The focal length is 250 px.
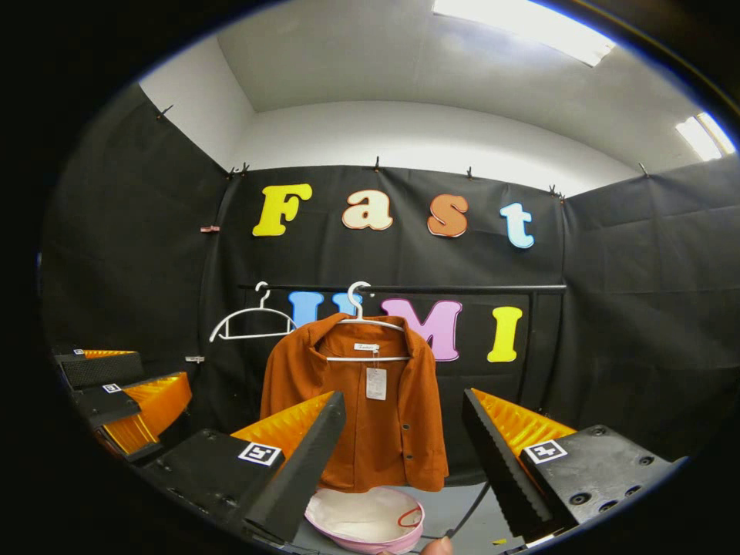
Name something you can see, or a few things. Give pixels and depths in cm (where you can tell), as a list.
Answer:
- pink-rimmed laundry hamper [366,520]
- rust-orange shirt [369,417]: 52.7 cm
- empty white hanger [250,319]
- black rail [446,289]: 44.3 cm

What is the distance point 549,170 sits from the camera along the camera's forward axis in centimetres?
155.7

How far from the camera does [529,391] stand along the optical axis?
93.6 centimetres

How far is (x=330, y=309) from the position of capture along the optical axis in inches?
41.11

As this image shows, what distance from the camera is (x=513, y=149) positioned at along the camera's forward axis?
1617 millimetres

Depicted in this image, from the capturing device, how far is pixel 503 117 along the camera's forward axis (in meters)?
1.729

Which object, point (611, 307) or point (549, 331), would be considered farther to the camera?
point (549, 331)

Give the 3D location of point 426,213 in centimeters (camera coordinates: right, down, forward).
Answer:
(27.0, -35.4, 114.1)

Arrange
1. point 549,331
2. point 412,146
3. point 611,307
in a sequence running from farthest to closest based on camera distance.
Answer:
point 412,146 > point 549,331 > point 611,307

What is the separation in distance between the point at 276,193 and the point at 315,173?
23.3 centimetres

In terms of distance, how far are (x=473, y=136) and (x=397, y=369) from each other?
7.036ft

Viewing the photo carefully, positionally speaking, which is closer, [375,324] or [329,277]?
[375,324]

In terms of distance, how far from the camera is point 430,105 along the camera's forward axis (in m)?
1.762

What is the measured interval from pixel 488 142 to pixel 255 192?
1.861 metres

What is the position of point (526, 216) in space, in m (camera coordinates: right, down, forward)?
(0.843, -0.395, 1.116)

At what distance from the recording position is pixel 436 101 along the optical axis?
1754mm

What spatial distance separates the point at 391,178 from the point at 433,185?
0.225 m

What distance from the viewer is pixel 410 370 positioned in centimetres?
53.0
